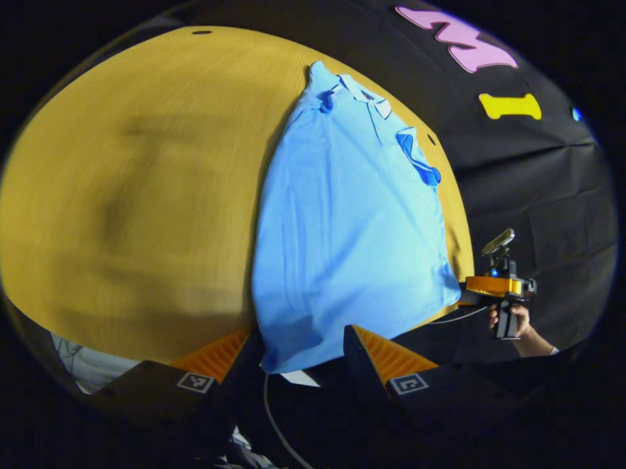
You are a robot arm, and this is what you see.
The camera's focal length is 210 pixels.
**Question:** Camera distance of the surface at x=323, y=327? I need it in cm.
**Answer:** About 16.9 centimeters

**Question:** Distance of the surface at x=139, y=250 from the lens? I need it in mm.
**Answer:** About 105 millimeters

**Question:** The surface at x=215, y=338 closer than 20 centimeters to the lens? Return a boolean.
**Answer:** True

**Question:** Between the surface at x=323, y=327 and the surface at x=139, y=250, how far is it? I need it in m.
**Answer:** About 0.165 meters

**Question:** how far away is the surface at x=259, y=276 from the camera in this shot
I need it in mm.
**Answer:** About 148 millimeters

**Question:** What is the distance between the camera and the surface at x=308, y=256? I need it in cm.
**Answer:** About 18.0 centimeters

